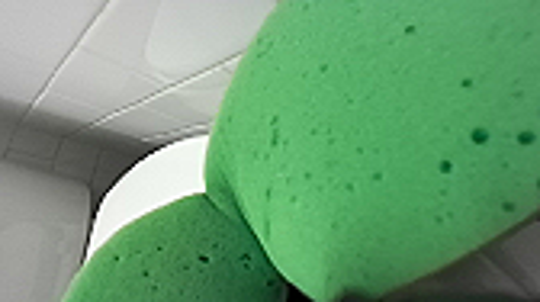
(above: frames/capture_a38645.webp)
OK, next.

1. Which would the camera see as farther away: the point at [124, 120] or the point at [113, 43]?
point at [124, 120]
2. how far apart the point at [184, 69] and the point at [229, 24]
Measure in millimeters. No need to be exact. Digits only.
71
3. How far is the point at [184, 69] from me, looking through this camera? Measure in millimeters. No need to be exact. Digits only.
219
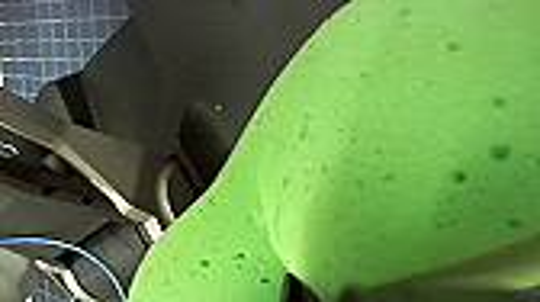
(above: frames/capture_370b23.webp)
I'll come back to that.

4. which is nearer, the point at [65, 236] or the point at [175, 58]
point at [65, 236]
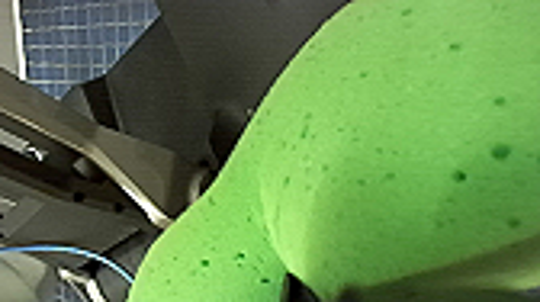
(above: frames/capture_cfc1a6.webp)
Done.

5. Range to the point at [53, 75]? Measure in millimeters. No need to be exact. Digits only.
821
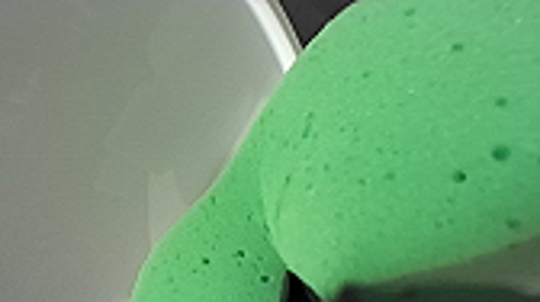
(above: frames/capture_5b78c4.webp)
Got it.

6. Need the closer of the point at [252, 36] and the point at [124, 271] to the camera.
point at [252, 36]
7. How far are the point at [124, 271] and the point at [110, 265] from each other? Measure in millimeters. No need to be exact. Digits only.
14
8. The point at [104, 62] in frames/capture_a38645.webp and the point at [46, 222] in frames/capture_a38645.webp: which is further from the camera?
point at [46, 222] in frames/capture_a38645.webp
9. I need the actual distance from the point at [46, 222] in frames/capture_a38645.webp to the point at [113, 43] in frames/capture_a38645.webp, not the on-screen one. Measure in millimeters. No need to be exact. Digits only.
362
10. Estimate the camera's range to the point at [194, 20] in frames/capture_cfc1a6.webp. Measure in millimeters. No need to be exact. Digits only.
337
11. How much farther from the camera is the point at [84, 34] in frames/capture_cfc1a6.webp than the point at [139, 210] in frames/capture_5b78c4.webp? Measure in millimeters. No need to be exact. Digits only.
499
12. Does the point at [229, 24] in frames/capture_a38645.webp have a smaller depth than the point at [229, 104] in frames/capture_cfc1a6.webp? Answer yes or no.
yes
